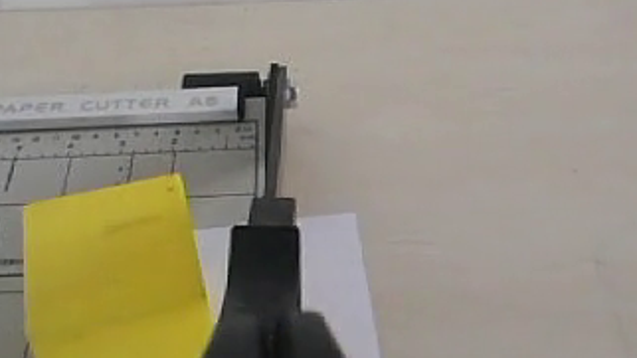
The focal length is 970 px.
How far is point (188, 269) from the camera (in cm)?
33.5
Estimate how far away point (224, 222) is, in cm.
43.1
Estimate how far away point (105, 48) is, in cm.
59.9
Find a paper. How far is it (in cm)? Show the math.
Location: (115, 291)
Endpoints: (27, 323), (205, 285)
Apparent size = √((205 − 27)² + (323 − 285)²) = 182 px
True size ≈ 6.0 cm
Depth = focal length × true size ÷ apparent size = 970 × 6.0 ÷ 182 = 32.0 cm
